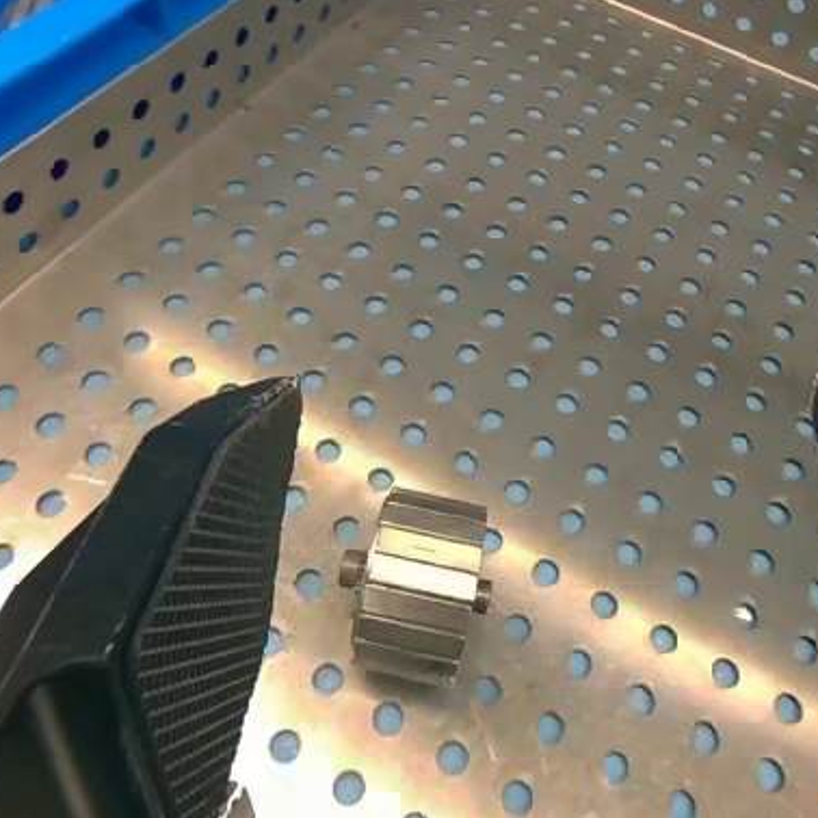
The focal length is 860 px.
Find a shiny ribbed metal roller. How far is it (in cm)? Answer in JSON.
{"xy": [418, 587], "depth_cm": 17.2}
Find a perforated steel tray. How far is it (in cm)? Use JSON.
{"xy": [544, 172], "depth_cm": 30.7}
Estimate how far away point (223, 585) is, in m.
0.07
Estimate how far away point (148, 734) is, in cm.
6.0
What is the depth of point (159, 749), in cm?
6.1
